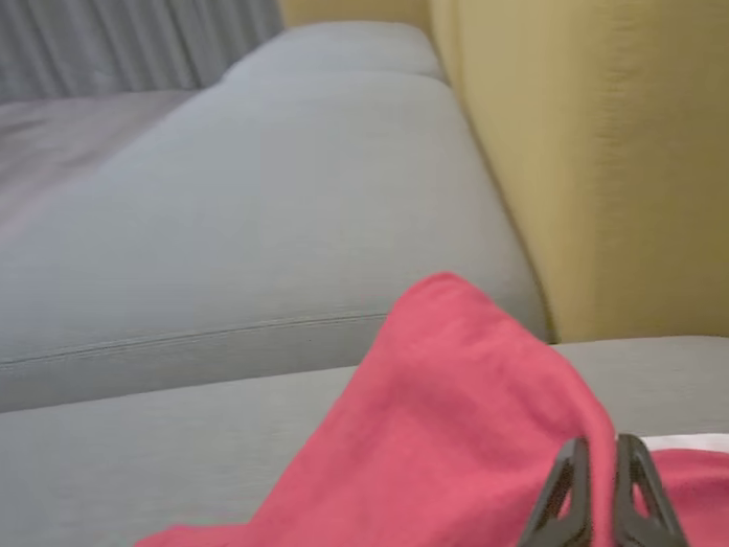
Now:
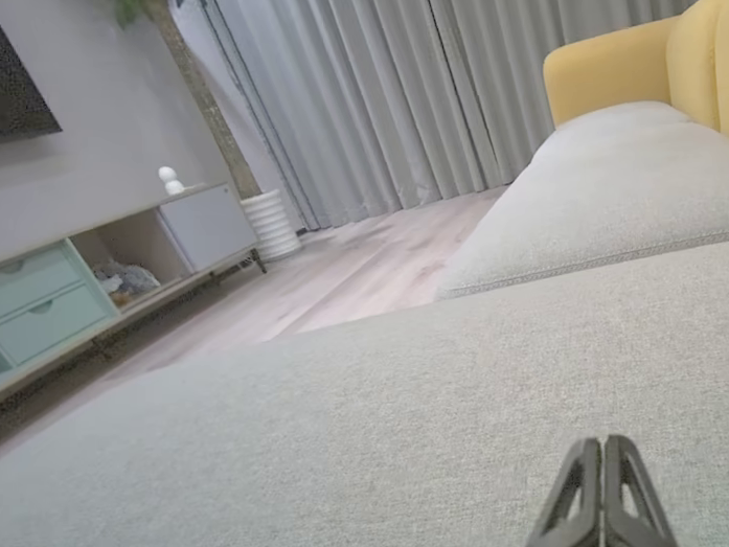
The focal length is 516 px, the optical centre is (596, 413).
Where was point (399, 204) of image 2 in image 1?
[63, 89]
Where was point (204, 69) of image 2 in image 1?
out of view
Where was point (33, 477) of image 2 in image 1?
out of view
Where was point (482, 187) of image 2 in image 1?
[192, 83]
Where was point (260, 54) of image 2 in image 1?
out of view
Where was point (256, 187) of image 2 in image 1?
out of view
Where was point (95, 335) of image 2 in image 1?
out of view
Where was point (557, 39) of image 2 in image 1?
out of view
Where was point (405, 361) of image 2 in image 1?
out of view
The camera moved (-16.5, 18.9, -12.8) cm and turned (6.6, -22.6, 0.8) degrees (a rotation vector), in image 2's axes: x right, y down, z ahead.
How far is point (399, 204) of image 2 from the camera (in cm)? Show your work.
Same point in image 1: (63, 89)
Lens distortion: too large to triangulate
Depth ≈ 368.9 cm
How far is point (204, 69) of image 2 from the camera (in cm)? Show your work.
Same point in image 1: out of view, so can't triangulate
Depth ≈ 293.7 cm
